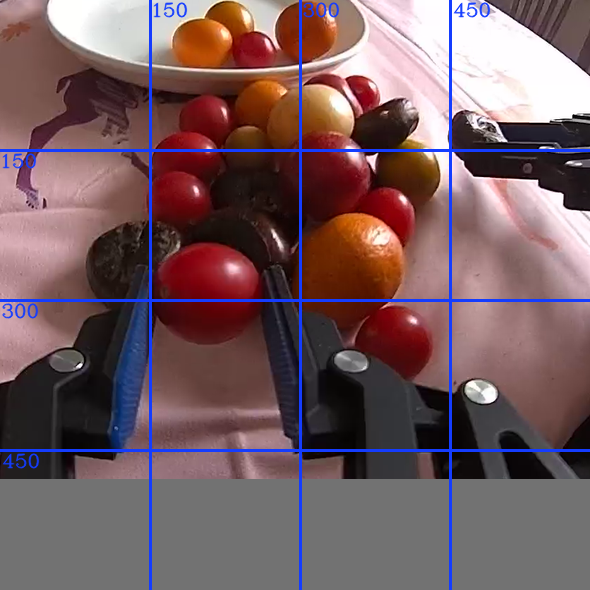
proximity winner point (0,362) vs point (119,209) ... point (0,362)
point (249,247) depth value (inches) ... 6.1
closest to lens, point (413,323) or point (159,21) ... point (413,323)
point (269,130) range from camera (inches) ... 8.0
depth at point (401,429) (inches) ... 2.5
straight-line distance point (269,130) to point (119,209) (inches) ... 3.2
